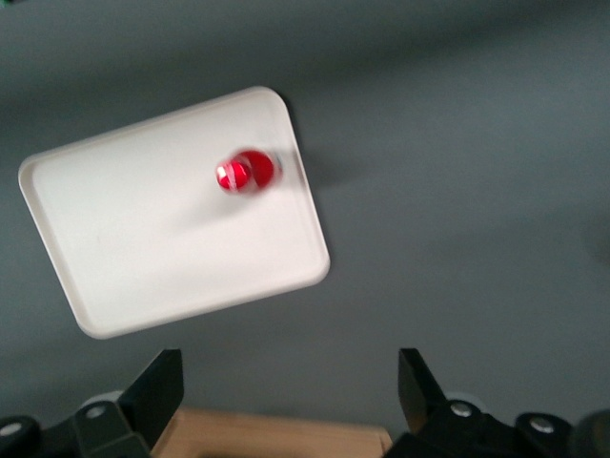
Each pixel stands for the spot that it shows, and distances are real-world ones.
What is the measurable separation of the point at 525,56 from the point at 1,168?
0.70m

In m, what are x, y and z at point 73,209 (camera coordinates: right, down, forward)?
(-0.323, -0.027, 0.499)

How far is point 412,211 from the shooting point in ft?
1.63

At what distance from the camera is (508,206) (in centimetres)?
49.4

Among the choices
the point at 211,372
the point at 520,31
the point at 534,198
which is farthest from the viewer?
the point at 211,372

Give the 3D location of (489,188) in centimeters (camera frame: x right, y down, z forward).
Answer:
(24.1, -5.5, 49.0)

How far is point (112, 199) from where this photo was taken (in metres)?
0.50

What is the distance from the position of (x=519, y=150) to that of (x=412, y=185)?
0.15 metres

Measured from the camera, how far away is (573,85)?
46.4 centimetres

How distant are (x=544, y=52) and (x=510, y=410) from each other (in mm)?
508

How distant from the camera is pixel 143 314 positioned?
1.730 ft

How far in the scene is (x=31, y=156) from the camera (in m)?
0.49

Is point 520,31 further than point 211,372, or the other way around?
point 211,372

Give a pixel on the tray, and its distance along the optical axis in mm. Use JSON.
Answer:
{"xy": [144, 259], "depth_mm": 512}

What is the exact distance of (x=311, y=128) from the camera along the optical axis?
477 millimetres

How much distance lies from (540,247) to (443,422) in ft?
1.66

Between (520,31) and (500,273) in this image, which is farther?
(500,273)

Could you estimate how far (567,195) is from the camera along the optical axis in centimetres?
49.0
